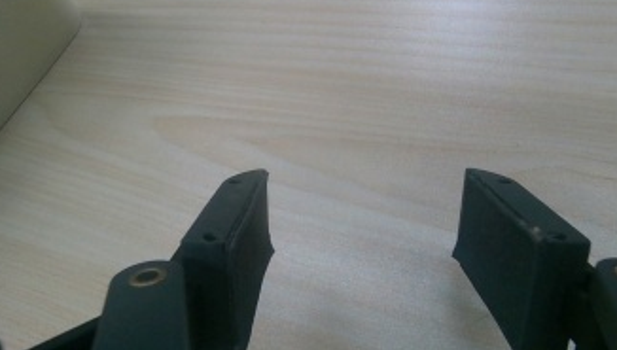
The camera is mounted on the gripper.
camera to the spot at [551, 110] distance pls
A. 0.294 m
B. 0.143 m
B. 0.143 m

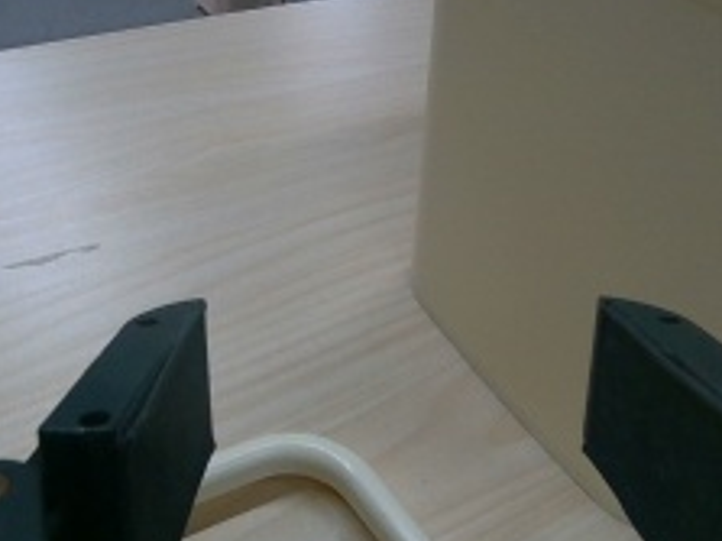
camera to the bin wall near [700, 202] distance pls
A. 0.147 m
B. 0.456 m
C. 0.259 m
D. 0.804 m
A. 0.147 m

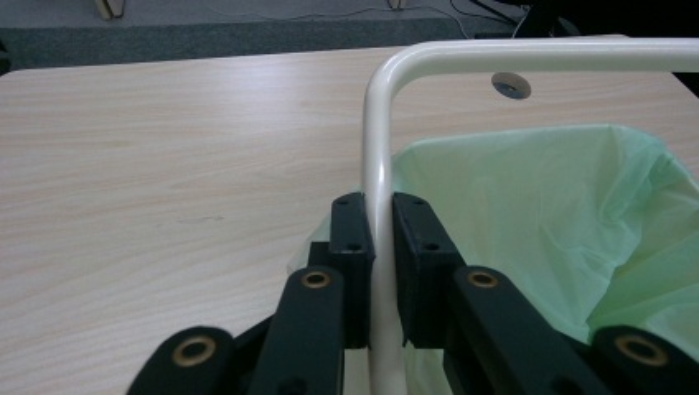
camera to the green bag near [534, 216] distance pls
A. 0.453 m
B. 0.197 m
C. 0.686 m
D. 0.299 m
B. 0.197 m

